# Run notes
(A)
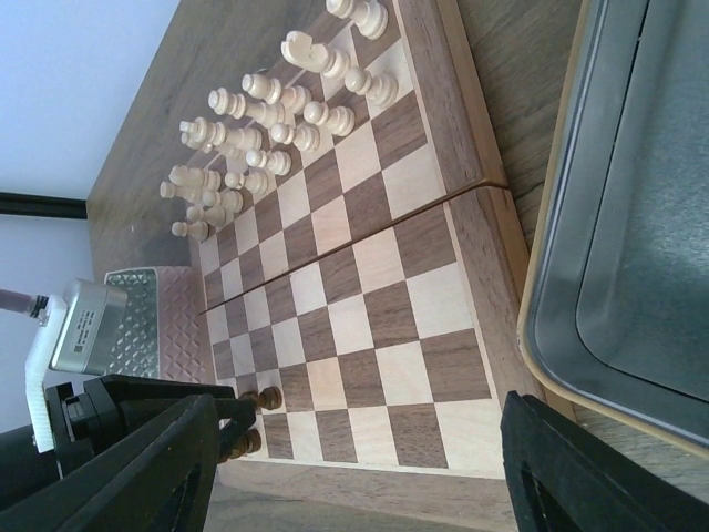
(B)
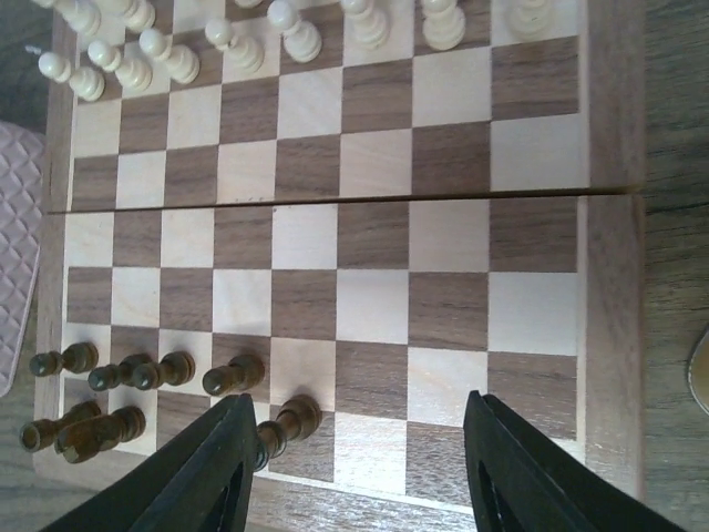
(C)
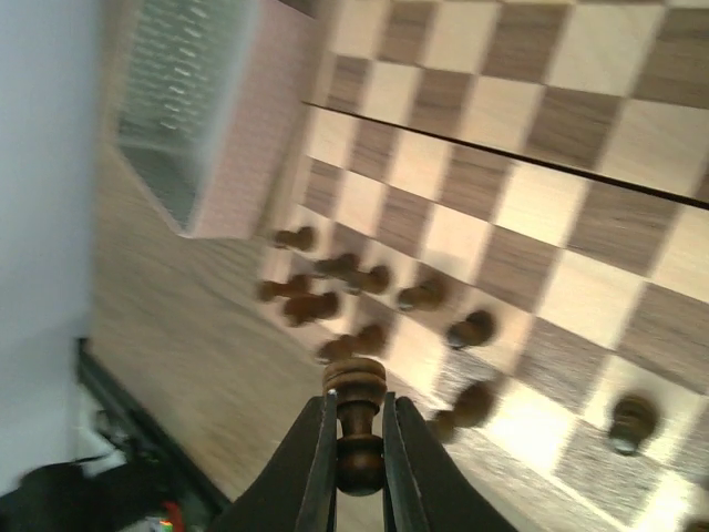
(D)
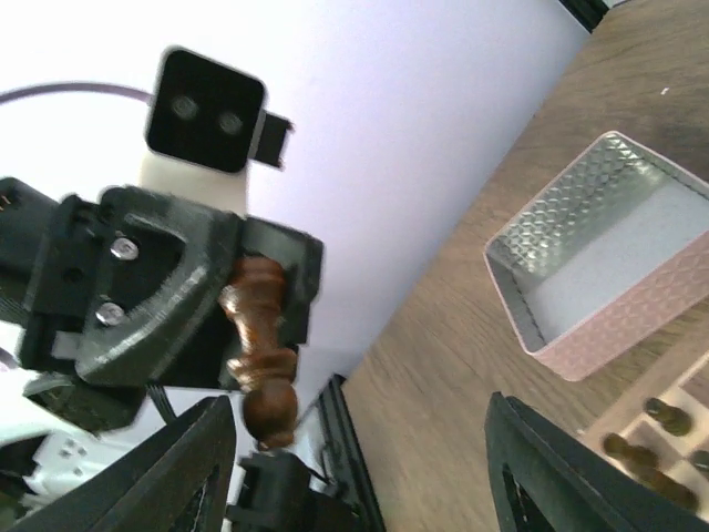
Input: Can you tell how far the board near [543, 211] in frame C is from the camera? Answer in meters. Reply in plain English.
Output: From the lens, the board near [543, 211] in frame C is about 0.174m away.
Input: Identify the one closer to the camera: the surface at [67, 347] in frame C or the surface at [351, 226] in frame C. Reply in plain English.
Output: Weighing the surface at [67, 347] in frame C against the surface at [351, 226] in frame C for camera distance, the nearer is the surface at [351, 226] in frame C.
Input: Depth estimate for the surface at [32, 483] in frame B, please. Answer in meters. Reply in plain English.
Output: The z-distance from the camera to the surface at [32, 483] in frame B is 0.266m.
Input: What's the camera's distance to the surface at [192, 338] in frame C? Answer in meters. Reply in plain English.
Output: Along the camera's viewing axis, the surface at [192, 338] in frame C is 0.420m out.
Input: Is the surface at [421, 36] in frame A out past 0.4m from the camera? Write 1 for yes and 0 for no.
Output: 0
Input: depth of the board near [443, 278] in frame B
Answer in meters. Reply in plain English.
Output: The board near [443, 278] in frame B has a depth from the camera of 0.169m.
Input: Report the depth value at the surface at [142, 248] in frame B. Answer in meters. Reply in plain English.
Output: The distance between the lens and the surface at [142, 248] in frame B is 0.215m.
